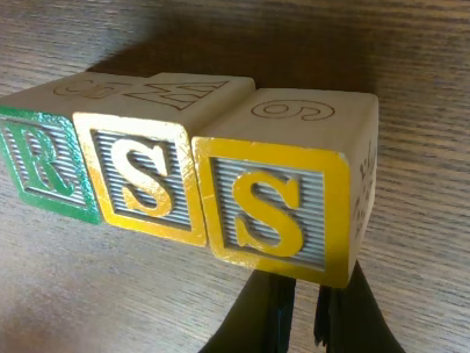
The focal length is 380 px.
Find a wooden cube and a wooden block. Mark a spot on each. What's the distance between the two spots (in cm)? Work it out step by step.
Wooden cube: at (28, 115), depth ≈ 8.7 cm
Wooden block: at (287, 150), depth ≈ 6.5 cm
Gap across the image ≈ 6.1 cm
Depth gap = 8.7 - 6.5 = 2.2 cm
Straight-line distance = √(gap across the image² + depth gap²) = √(6.1² + 2.2²) = 6.5 cm
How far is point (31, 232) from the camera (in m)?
0.174
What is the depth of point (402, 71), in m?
0.083
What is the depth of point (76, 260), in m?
0.170
